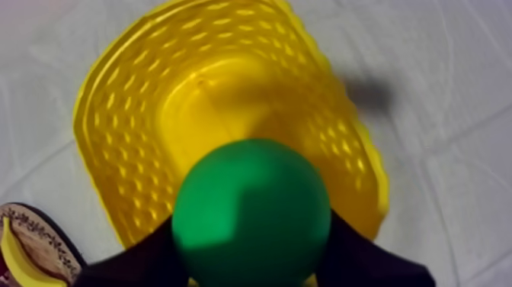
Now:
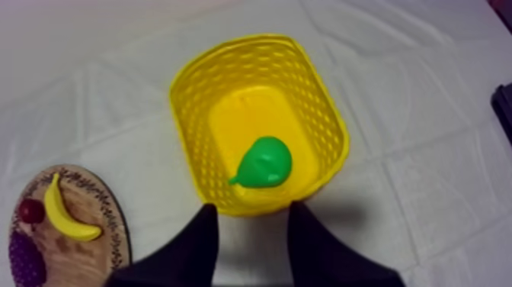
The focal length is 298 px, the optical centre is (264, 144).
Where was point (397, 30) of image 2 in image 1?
out of view
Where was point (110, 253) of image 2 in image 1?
out of view
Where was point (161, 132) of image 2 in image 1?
hidden
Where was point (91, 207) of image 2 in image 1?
[50, 255]
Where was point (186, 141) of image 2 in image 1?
[118, 200]
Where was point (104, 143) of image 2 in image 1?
[42, 171]
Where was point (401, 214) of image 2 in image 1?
[443, 228]
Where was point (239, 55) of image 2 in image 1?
[178, 25]
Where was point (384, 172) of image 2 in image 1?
[422, 174]
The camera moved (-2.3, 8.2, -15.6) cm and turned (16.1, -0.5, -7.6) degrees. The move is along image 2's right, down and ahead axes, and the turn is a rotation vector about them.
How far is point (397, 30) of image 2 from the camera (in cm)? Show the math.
Same point in image 1: out of view, so can't triangulate
Estimated depth ≈ 47.0 cm
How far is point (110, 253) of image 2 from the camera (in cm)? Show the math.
Same point in image 1: out of view, so can't triangulate
Estimated depth ≈ 37.9 cm
